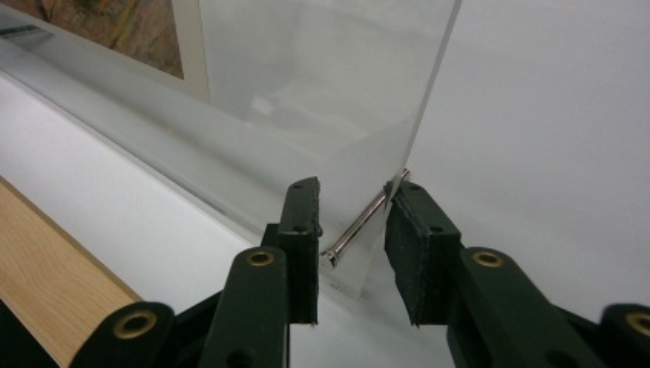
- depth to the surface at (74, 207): 6.6 inches
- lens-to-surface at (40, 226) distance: 6.6 inches
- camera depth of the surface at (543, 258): 5.4 inches
